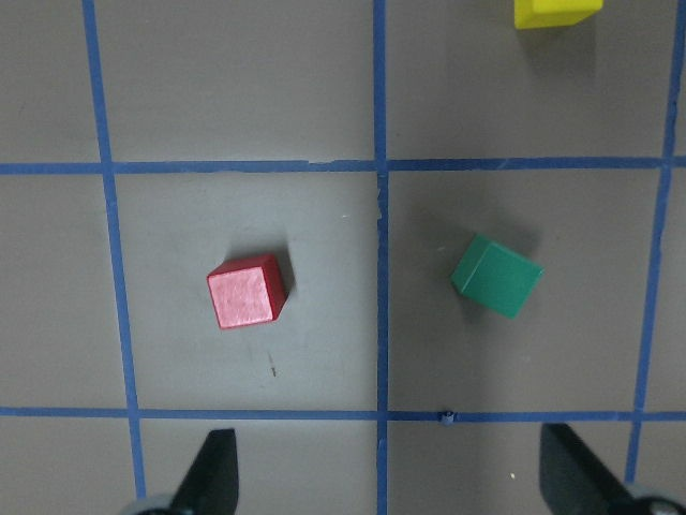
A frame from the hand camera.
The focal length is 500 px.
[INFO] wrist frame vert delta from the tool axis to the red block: up: 1.0 cm
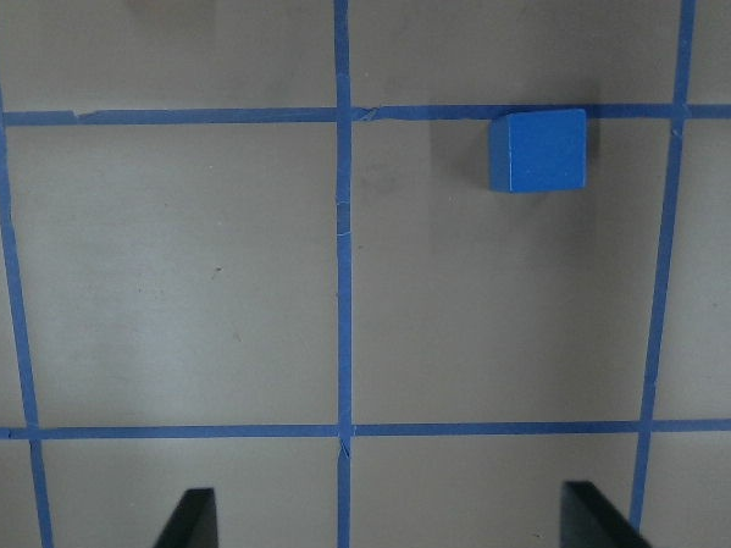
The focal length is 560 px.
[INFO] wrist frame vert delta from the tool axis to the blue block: up: 13.2 cm
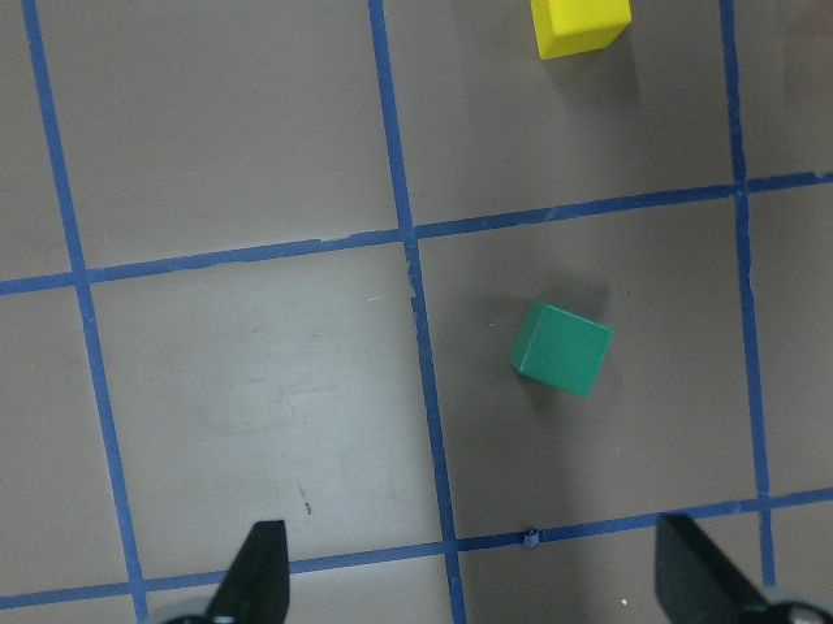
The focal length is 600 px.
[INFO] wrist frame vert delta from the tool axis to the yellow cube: up: 21.4 cm
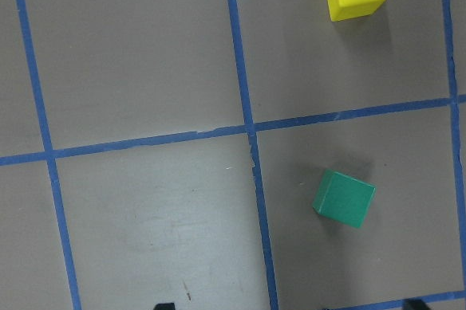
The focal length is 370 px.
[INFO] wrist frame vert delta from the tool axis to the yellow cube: up: 21.4 cm
